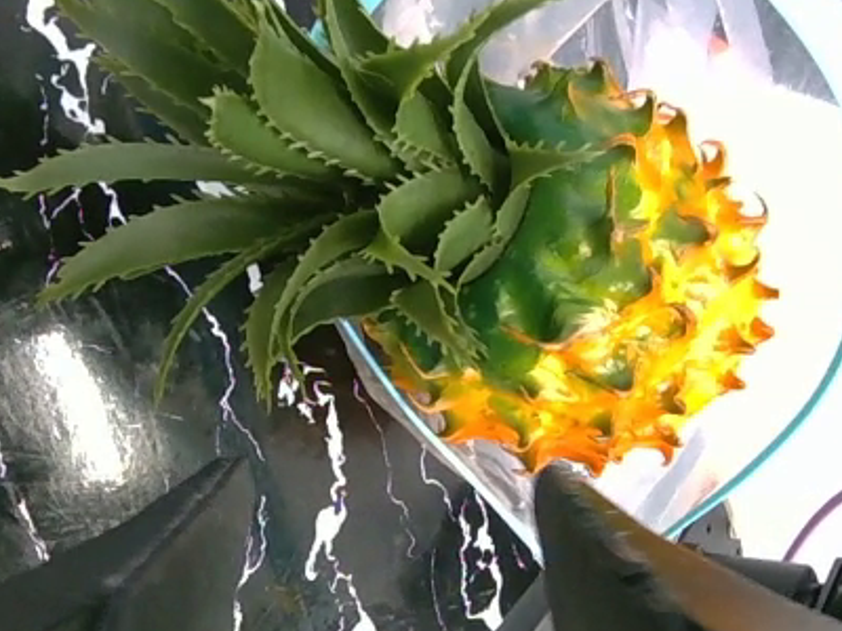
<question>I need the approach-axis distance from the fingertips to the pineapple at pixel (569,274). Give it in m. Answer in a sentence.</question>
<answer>The forward offset of the pineapple at pixel (569,274) from the gripper's fingertips along the gripper's pointing direction is 0.040 meters.</answer>
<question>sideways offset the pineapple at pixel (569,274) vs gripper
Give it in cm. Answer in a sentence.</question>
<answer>For the fingers to line up with the pineapple at pixel (569,274), the hand should shift 3.5 centimeters to the right.</answer>
